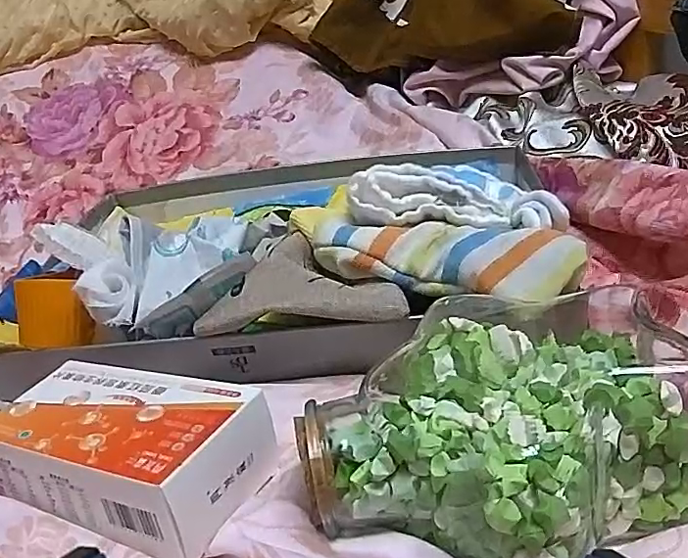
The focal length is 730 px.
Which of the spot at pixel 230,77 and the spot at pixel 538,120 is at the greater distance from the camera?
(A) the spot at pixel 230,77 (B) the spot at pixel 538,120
(A)
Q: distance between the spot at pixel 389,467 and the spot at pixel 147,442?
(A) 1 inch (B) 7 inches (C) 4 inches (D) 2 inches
(C)
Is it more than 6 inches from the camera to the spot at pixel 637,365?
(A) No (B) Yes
(B)
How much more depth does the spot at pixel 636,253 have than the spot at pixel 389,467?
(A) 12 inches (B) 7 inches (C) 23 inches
(B)
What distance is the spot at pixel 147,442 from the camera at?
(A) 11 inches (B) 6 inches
(A)
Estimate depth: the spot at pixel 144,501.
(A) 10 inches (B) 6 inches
(A)
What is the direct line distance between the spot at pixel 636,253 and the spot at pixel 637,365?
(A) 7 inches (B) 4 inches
(A)
